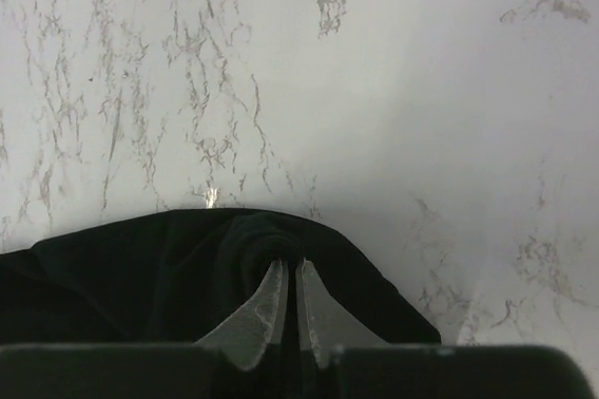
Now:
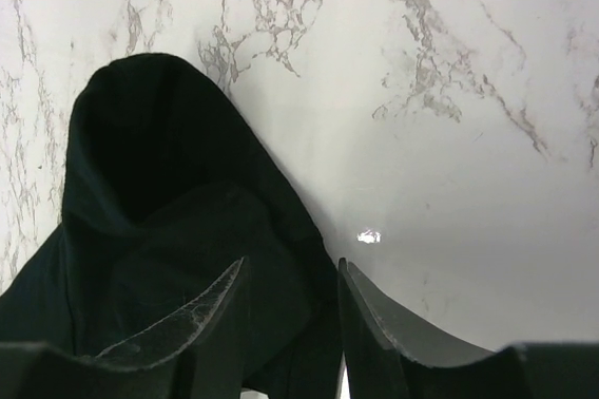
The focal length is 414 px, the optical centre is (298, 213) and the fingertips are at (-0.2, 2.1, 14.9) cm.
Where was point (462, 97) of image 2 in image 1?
[591, 2]
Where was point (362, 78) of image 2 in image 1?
out of view
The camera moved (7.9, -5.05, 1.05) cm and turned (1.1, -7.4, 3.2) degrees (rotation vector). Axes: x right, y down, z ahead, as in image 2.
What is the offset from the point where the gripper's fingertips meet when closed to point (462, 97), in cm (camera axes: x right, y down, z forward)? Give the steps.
Match in image 1: (591, 2)
Lens distortion: small
With the camera's turn undone = (591, 2) rotated by (-1.1, 7.4, -3.2) degrees = (662, -29)
Parallax in x = 662 − 462 = 200 px
Pixels from centre = 662 − 298 = 364 px
Depth = (focal length × move right − pixels from centre × move ahead) ÷ parallax = (414 × 7.9 − 364 × 1.05) ÷ 200 = (3270.6 − 382.2) ÷ 200 = 2888.4 ÷ 200 = 14.4 cm
Right of the camera = (x − centre x) × depth ÷ focal length = (462 − 298) × 14.4 ÷ 414 = 5.7 cm
Down from the camera = (y − centre y) × depth ÷ focal length = (97 − 213) × 14.4 ÷ 414 = -4.0 cm
Offset = (right, down, depth) − fingertips = (5.7, -4.0, 14.4) − (-0.2, 2.1, 14.9) = (5.9, -6.1, -0.5) cm
If I closed now, would that point be between the fingertips? no
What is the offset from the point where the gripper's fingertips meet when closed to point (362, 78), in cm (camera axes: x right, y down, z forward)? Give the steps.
Match in image 1: out of view, so can't triangulate
Depth ≈ 16.3 cm
Right of the camera = (x − centre x) × depth ÷ focal length = (362 − 298) × 16.3 ÷ 414 = 2.5 cm
Down from the camera = (y − centre y) × depth ÷ focal length = (78 − 213) × 16.3 ÷ 414 = -5.3 cm
Offset = (right, down, depth) − fingertips = (2.5, -5.3, 16.3) − (-0.2, 2.1, 14.9) = (2.7, -7.4, 1.4) cm
If I closed now, would that point be between the fingertips? no
